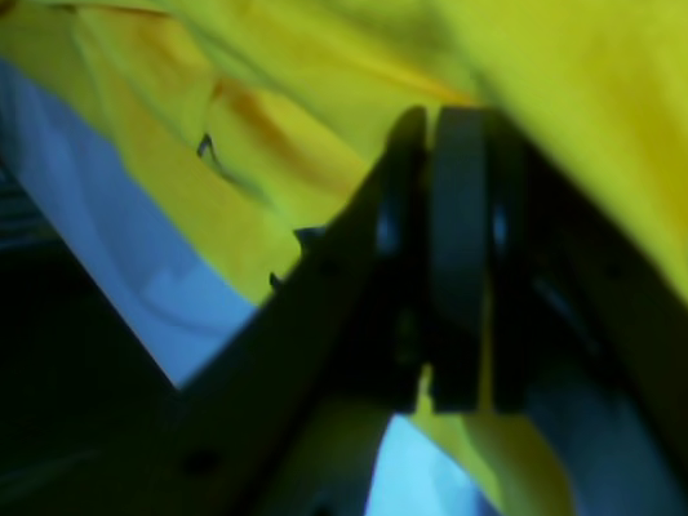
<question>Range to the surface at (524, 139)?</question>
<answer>0.098 m</answer>
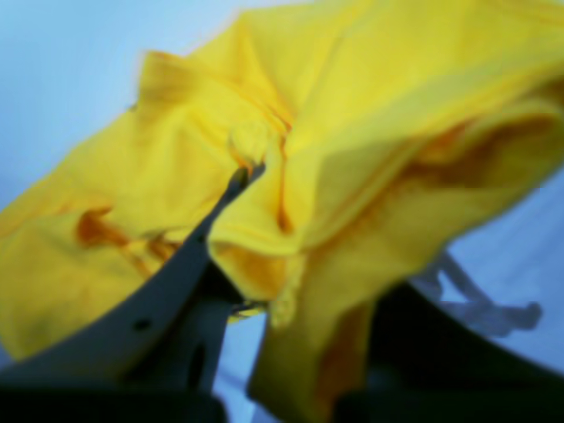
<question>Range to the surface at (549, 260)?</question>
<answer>0.173 m</answer>
